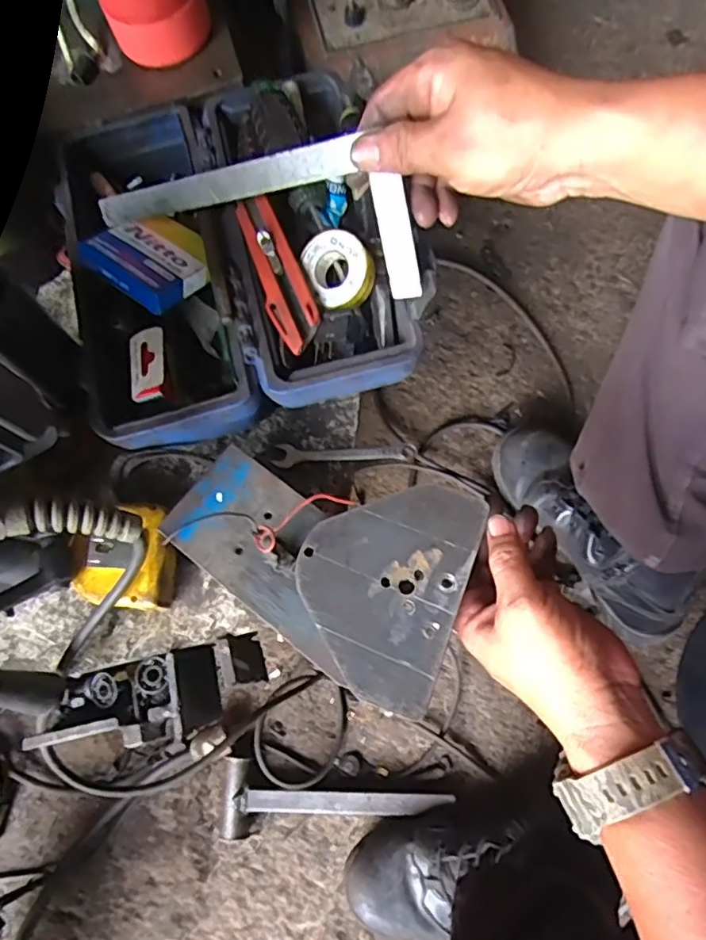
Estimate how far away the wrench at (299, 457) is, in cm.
45.1
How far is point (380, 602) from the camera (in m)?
0.366
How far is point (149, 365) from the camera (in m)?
0.414
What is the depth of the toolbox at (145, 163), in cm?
44.5
